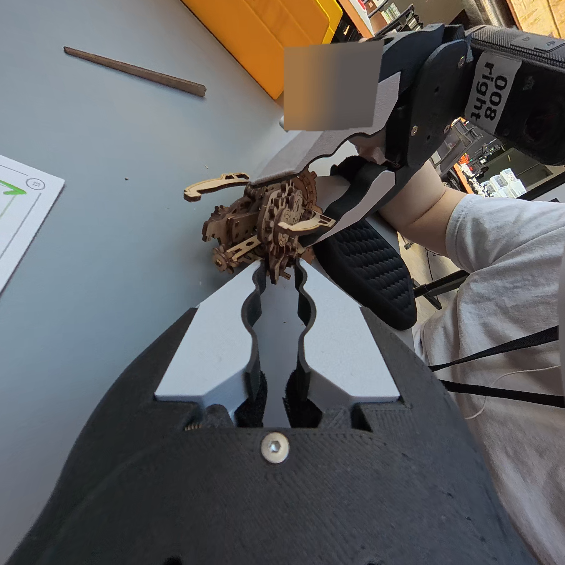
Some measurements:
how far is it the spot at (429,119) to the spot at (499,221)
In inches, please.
10.3 inches
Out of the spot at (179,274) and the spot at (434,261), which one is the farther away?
the spot at (434,261)
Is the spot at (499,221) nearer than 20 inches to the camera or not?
yes
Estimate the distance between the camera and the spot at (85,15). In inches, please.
7.0 inches
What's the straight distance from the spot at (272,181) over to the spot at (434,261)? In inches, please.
142.2 inches
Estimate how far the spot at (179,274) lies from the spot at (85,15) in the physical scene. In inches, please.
8.5 inches
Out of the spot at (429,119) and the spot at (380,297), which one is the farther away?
the spot at (380,297)
